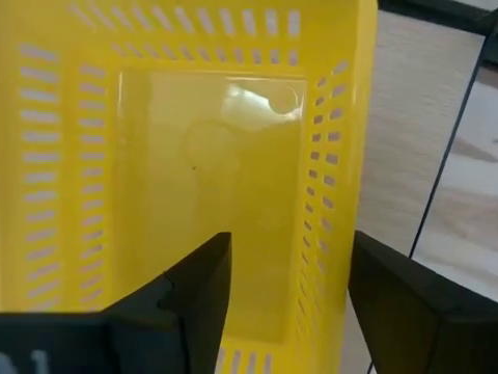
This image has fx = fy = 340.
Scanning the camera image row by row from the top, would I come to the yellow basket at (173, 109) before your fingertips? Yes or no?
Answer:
Yes.
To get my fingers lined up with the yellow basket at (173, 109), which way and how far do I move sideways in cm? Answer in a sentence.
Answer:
It comes to 5.2 centimeters left.
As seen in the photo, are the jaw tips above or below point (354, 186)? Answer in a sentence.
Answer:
In the photo, the jaw tips are below point (354, 186).
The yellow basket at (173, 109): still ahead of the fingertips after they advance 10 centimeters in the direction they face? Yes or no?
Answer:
no
